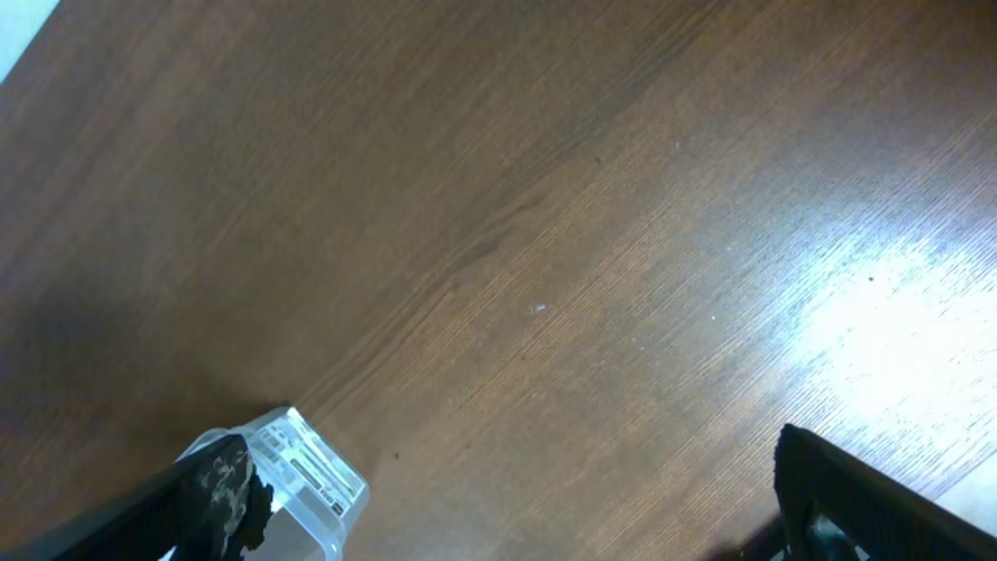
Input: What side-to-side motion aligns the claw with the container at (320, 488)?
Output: I'd say 13.2 cm left.
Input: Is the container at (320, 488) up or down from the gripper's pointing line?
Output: Go down.
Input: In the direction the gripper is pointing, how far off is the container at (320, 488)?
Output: Estimated 20.7 cm.
